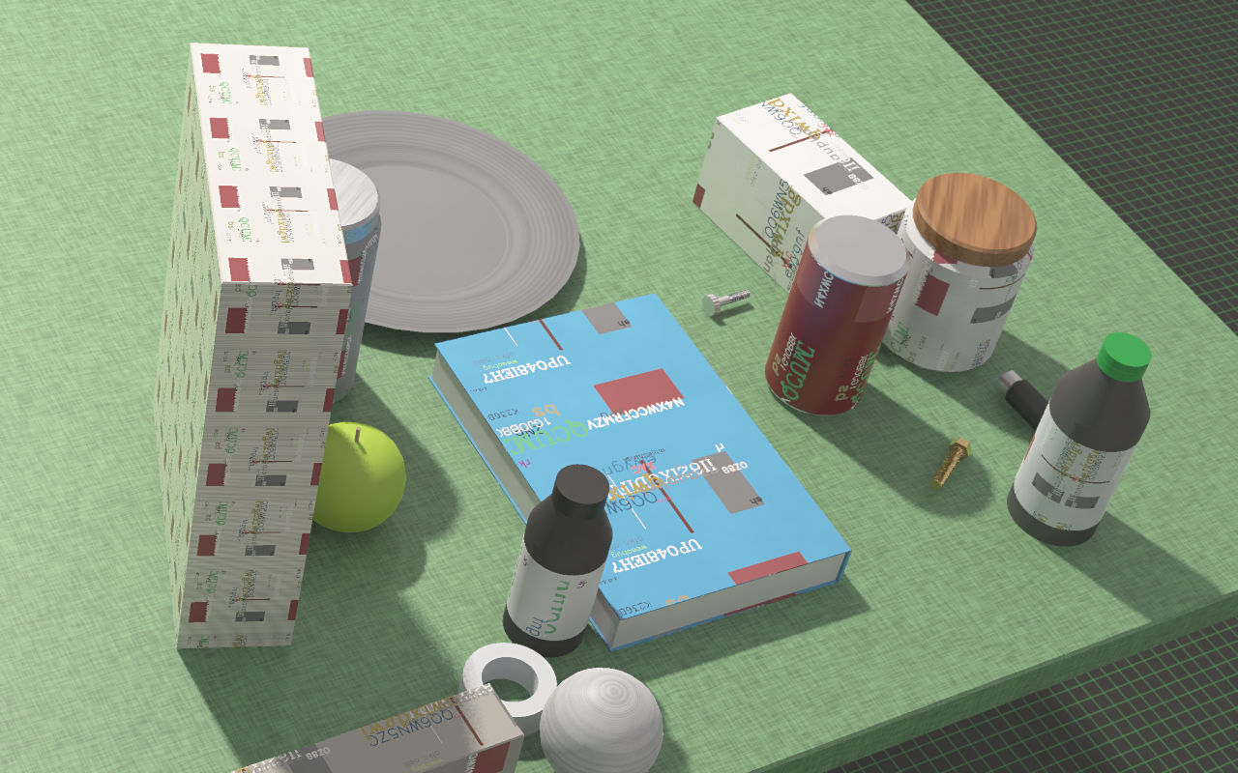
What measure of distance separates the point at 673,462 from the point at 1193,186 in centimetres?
209.4

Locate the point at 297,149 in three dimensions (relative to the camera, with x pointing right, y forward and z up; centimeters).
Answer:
(-16.4, 125.4, 12.1)

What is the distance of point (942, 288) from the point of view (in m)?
1.600

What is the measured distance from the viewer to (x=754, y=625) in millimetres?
1453

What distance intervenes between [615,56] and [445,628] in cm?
59.1

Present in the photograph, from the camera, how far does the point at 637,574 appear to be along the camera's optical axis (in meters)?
1.423

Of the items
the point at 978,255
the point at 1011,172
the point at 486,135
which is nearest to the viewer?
the point at 978,255

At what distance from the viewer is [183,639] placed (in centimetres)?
134.8

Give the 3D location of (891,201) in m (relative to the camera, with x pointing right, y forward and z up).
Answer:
(0.182, 1.652, 0.124)

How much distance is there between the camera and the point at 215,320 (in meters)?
1.194

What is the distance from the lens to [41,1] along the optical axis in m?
1.748

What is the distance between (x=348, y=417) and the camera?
4.952 feet

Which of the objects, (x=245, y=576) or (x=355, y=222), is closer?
(x=245, y=576)

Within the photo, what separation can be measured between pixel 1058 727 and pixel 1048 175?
37.94 inches

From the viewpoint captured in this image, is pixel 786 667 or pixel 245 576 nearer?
pixel 245 576

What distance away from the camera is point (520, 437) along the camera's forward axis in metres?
1.485

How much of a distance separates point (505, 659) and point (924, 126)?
664mm
